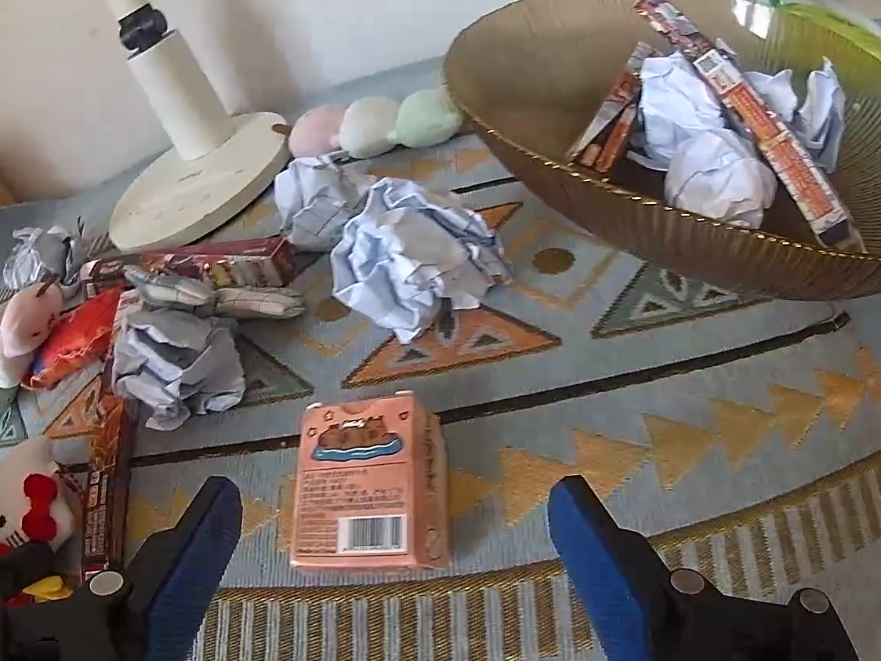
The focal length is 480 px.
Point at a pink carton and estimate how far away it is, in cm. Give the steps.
Pixel: (371, 490)
Edge pixels: (295, 485), (447, 480)
Apparent span = √((447 − 295)² + (485 − 480)²) = 152 px
Actual span ≈ 4.8 cm
Distance = focal length × actual span ÷ apparent span = 480 × 4.8 ÷ 152 = 15.2 cm
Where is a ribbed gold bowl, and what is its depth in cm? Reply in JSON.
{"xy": [738, 263], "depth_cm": 10.8}
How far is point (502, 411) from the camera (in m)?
0.17
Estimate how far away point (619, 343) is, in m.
0.17
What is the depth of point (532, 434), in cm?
16.0
